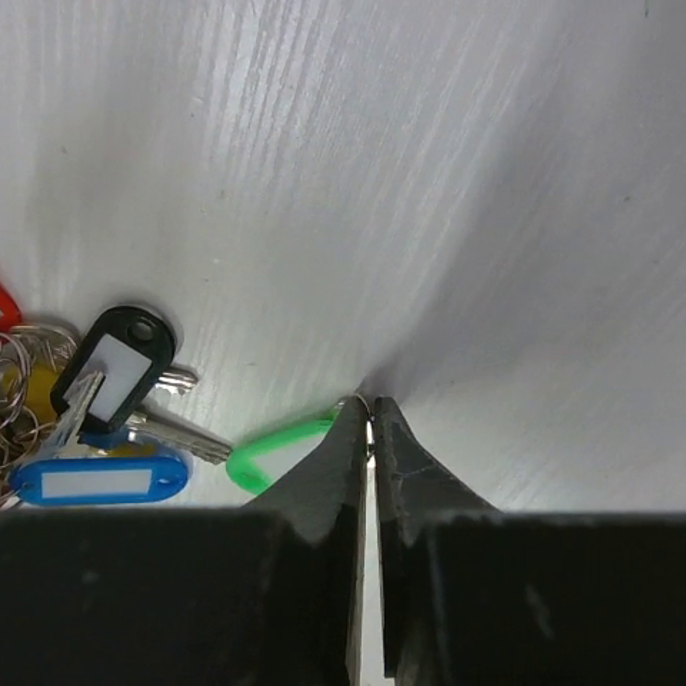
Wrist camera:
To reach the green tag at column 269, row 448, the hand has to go left.
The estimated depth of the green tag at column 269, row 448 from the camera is 6.6 in.
